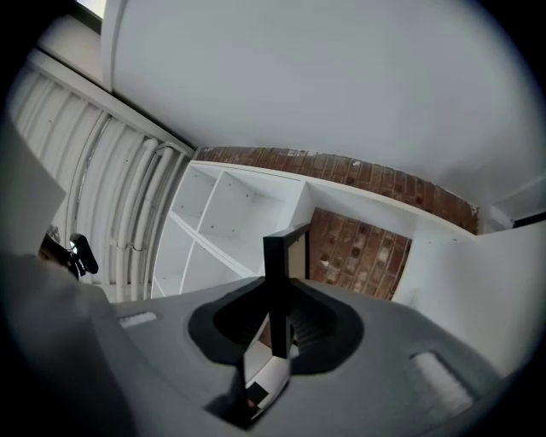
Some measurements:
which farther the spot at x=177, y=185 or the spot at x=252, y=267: the spot at x=177, y=185
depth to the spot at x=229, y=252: 40.7 centimetres
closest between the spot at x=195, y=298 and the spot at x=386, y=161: the spot at x=195, y=298
